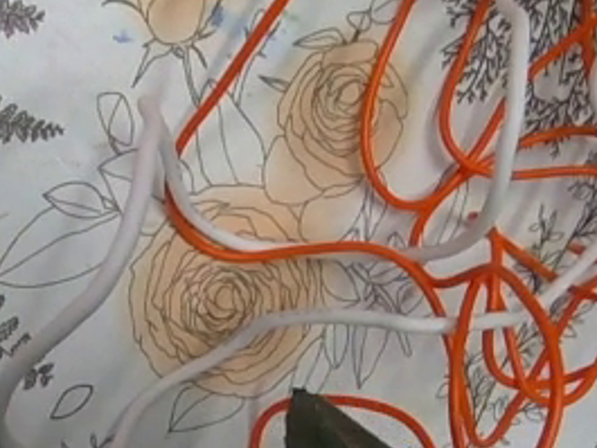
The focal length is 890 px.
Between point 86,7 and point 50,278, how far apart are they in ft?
0.16

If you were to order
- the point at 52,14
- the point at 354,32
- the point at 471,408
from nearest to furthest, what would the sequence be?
the point at 52,14 < the point at 354,32 < the point at 471,408

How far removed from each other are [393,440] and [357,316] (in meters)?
0.03

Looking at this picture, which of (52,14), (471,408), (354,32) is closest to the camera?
(52,14)

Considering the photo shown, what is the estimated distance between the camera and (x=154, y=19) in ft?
0.51

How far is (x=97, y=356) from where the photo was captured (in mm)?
160

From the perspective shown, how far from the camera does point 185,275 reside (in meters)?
0.17

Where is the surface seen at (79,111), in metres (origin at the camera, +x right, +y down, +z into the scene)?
(-0.038, -0.020, 0.153)

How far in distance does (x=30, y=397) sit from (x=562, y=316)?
0.373 feet

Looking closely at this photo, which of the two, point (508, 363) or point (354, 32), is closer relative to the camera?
point (354, 32)

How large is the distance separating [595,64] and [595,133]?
0.01 metres

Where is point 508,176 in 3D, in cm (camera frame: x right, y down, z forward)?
(4.0, -0.9, 18.3)

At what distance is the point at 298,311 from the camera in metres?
0.18

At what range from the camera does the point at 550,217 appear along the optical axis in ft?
0.65

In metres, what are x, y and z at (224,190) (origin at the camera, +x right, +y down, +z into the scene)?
(-0.014, -0.006, 0.166)

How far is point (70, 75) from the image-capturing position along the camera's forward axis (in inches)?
5.97

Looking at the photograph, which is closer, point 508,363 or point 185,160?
point 185,160

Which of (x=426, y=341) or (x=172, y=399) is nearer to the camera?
(x=172, y=399)

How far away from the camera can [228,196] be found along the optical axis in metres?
0.17

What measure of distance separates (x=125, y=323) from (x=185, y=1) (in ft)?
0.19

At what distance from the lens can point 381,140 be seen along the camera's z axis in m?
0.18

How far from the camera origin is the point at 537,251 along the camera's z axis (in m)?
0.20

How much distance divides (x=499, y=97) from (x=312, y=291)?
54 millimetres
